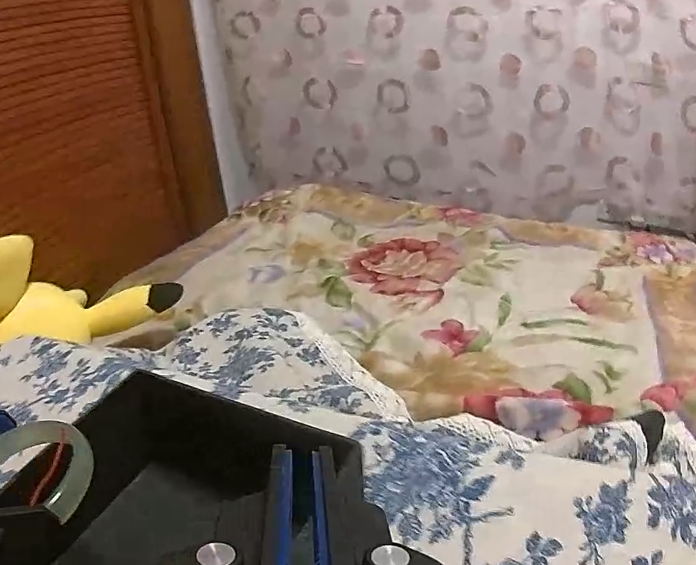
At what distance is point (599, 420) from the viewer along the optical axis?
0.56 meters

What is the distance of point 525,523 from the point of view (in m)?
0.19

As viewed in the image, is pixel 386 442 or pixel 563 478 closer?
pixel 563 478

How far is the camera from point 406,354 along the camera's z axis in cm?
75.9

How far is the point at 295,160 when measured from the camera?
2.19 m

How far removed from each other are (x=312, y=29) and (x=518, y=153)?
998 millimetres

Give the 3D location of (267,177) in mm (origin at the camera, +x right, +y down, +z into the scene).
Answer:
(-384, -520, 2288)

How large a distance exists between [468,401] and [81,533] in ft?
1.74

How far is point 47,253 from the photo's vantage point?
90.4cm

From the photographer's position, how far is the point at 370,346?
78.1cm

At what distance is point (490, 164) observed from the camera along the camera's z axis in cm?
188.8

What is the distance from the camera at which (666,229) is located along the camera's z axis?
5.462ft

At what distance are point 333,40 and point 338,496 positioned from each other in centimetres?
207.6

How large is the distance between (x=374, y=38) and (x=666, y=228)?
141.9 cm

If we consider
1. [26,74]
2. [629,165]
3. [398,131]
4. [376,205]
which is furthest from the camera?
[398,131]

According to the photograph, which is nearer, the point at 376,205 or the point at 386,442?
the point at 386,442

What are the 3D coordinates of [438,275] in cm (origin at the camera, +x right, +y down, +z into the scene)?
(19.4, -1.8, 101.8)

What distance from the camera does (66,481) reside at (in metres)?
0.13

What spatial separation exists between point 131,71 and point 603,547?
132.0 centimetres

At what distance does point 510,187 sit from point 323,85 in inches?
35.35

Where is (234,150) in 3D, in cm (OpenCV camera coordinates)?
(-54.5, -66.3, 227.1)

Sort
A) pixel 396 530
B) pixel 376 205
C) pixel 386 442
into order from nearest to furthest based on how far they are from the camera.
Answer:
pixel 396 530
pixel 386 442
pixel 376 205

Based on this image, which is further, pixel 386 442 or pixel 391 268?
pixel 391 268
